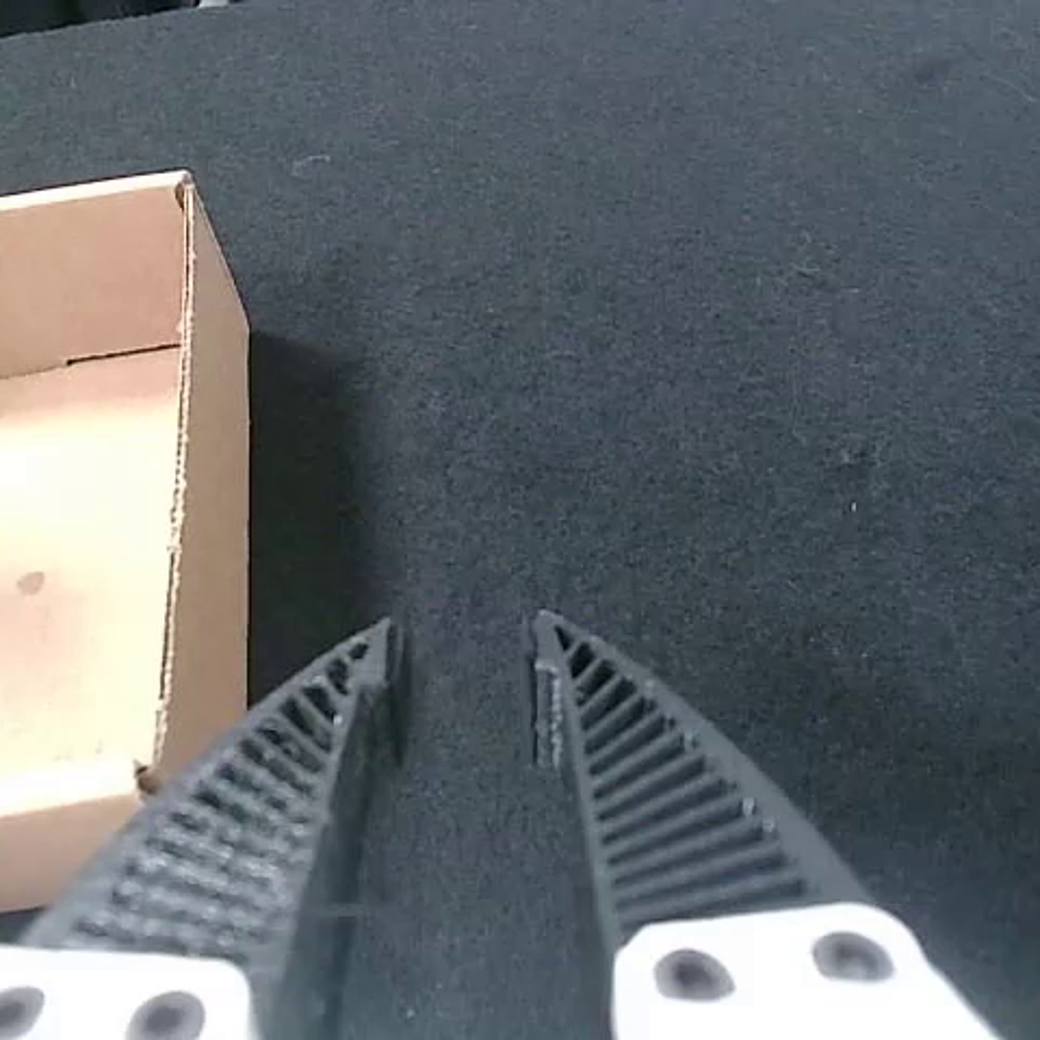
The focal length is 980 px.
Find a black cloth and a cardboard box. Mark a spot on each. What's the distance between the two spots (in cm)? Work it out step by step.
Black cloth: at (755, 336), depth ≈ 26.0 cm
Cardboard box: at (31, 356), depth ≈ 27.2 cm
Offset across the image ≈ 19.6 cm
Depth offset = 27.2 - 26.0 = 1.2 cm
Distance = √(offset across the image² + depth offset²) = √(19.6² + 1.2²) = 19.6 cm
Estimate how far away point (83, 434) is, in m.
0.26
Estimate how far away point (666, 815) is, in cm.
9.7
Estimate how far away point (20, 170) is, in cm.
33.4
